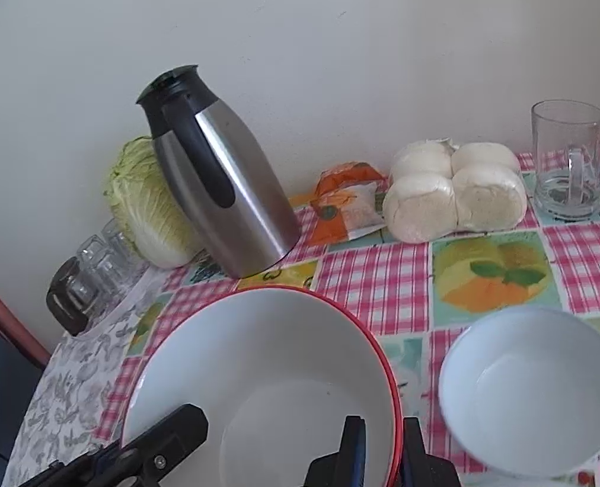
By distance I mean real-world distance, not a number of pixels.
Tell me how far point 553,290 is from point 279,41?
1.573ft

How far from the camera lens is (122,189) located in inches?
18.78

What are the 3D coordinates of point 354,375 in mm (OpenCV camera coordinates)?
(21, 51, 134)

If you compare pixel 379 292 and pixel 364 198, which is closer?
pixel 379 292

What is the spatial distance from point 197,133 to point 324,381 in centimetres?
27.5

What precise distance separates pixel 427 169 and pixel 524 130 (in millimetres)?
241

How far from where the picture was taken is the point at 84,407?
1.428ft

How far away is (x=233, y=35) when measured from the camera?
48.7cm

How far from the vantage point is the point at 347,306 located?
35.1 cm

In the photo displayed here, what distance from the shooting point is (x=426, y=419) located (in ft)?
0.741

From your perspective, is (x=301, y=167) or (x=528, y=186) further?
(x=301, y=167)

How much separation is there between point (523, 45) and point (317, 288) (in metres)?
0.436

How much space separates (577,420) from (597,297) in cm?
13.4

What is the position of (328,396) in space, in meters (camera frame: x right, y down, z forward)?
(0.011, 0.067, 0.149)

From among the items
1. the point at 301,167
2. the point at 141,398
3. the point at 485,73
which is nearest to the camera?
the point at 141,398

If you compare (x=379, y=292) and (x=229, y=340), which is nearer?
(x=229, y=340)

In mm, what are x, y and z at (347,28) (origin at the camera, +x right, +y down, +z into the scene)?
(47, -310, 450)

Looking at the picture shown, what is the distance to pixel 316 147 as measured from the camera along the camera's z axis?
57.7 cm

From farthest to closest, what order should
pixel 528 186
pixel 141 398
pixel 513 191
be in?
1. pixel 528 186
2. pixel 513 191
3. pixel 141 398

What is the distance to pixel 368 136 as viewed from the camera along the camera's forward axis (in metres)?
0.544

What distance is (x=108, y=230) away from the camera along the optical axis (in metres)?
0.694

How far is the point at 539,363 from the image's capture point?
0.623 feet

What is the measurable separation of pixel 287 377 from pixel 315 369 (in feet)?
0.054
